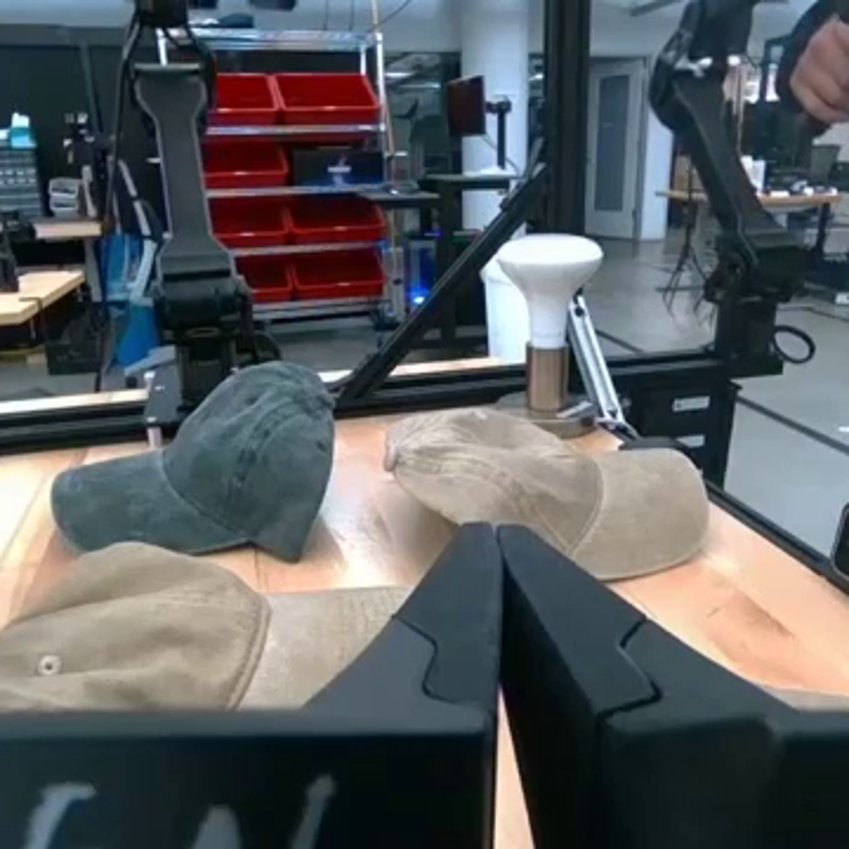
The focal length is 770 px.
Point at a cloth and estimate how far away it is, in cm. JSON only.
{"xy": [201, 496], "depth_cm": 51.3}
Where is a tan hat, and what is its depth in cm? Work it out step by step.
Pixel: (609, 505)
Edges: (385, 459), (705, 530)
Span in pixels = sqrt((705 - 385)^2 + (530 - 459)^2) = 328 px
Actual span: about 21.5 cm
Depth = focal length * actual span / span in pixels = 770 * 21.5 / 328 = 50.5 cm
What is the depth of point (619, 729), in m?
0.058
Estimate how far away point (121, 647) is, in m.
0.333
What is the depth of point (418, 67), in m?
4.760
